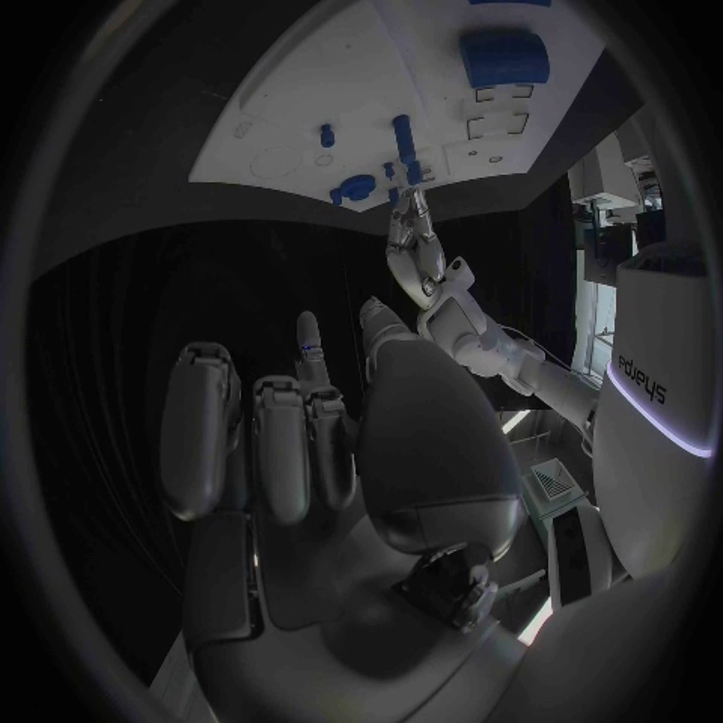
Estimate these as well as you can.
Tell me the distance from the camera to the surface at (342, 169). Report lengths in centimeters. 24.5
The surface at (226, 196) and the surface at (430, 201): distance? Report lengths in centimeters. 46.4
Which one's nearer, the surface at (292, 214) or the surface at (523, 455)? surface at (292, 214)
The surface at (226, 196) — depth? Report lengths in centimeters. 21.7
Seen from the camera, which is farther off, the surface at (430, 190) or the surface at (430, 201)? surface at (430, 201)
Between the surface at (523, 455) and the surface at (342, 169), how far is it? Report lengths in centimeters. 307.7
